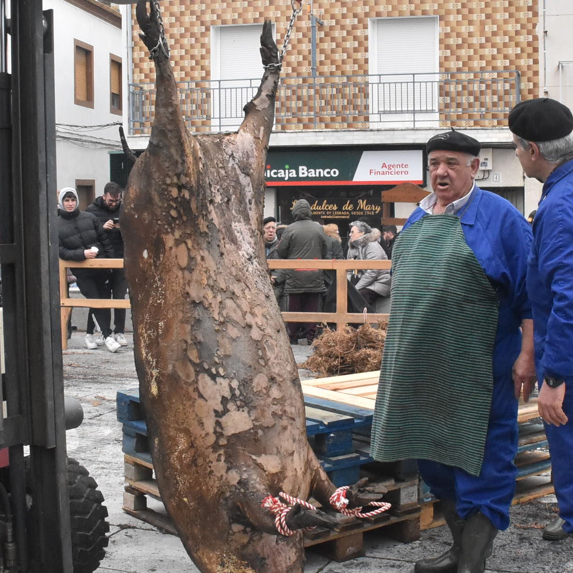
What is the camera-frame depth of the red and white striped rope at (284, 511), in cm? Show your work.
Edge pixels: (284, 536), (317, 503)
Real size across the view ≈ 12.1 cm
Apparent size = sqrt((317 - 284)^2 + (536 - 503)^2) = 47 px
Focal length ≈ 1000 px
Distance = focal length * real size / apparent size = 1000 * 12.1 / 47 = 257.4 cm
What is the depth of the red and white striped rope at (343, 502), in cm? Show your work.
Edge pixels: (333, 491), (384, 512)
Real size across the view ≈ 15.0 cm
Apparent size = sqrt((384 - 333)^2 + (512 - 491)^2) = 55 px
Distance = focal length * real size / apparent size = 1000 * 15.0 / 55 = 272.7 cm
